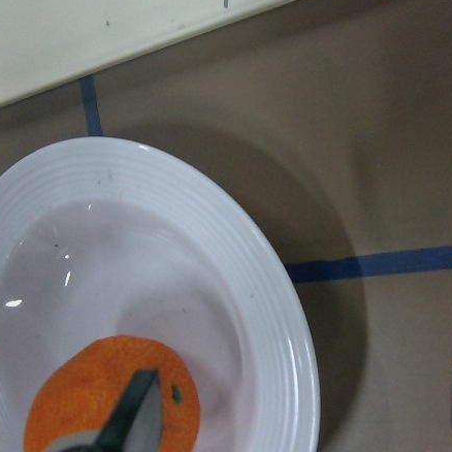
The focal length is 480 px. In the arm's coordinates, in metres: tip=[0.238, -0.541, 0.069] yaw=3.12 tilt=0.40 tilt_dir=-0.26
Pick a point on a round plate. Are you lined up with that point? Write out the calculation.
Round plate: pixel (102, 237)
Spot straight below the gripper: (349, 325)
Gap right in the image ≈ -0.128 m
Gap up in the image ≈ 0.040 m
Image right, in the arm's axes = (cos(yaw), sin(yaw)) = (cos(3.12), sin(3.12)) = (-1.000, 0.022)
Image up, in the arm's axes = (-sin(yaw), cos(yaw)) = (-0.022, -1.000)
Move = gap right × image right + gap up × image up = -0.128 × (-1.000, 0.022) + 0.040 × (-0.022, -1.000) = (0.127, -0.043) m
Target = tip + move = (0.238, -0.541) + (0.127, -0.043) = (0.365, -0.584) m
Length of the move = √(0.127² + (-0.043)²) = 0.134 m
Lined up (within 0.02 m)? 0.134 ≥ 0.02, so no
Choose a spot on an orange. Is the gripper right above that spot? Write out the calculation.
Orange: pixel (74, 402)
Spot straight below the gripper: (349, 325)
Gap right in the image ≈ -0.104 m
Gap up in the image ≈ -0.026 m
Image right, in the arm's axes = (cos(yaw), sin(yaw)) = (cos(3.12), sin(3.12)) = (-1.000, 0.022)
Image up, in the arm's axes = (-sin(yaw), cos(yaw)) = (-0.022, -1.000)
Move = gap right × image right + gap up × image up = -0.104 × (-1.000, 0.022) + (-0.026) × (-0.022, -1.000) = (0.105, 0.024) m
Target = tip + move = (0.238, -0.541) + (0.105, 0.024) = (0.343, -0.517) m
Length of the move = √(0.105² + 0.024²) = 0.108 m
Lined up (within 0.02 m)? 0.108 ≥ 0.02, so no
